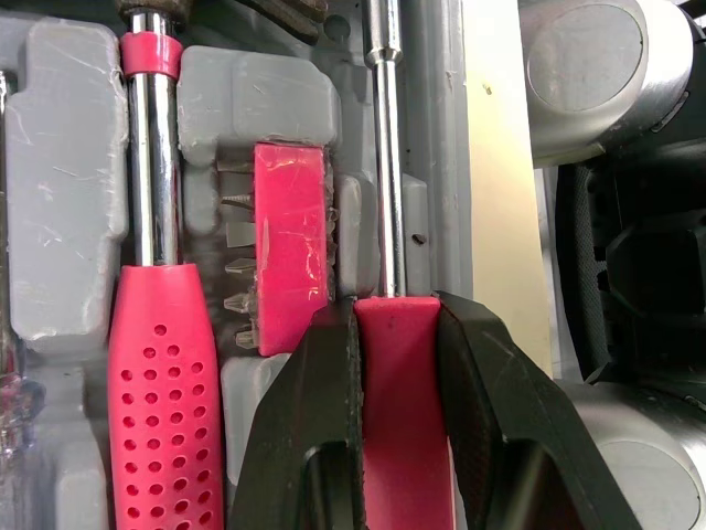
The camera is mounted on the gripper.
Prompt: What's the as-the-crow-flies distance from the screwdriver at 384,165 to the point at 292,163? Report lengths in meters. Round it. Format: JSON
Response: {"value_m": 0.02}

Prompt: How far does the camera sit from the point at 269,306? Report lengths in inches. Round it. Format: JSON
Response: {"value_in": 4}

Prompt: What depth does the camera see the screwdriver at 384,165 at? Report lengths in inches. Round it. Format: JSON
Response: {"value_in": 4}

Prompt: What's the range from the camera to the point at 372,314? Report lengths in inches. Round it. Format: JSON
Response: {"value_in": 3}

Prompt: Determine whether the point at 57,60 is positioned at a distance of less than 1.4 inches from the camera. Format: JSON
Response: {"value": false}

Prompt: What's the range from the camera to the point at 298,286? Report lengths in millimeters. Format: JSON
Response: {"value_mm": 93}

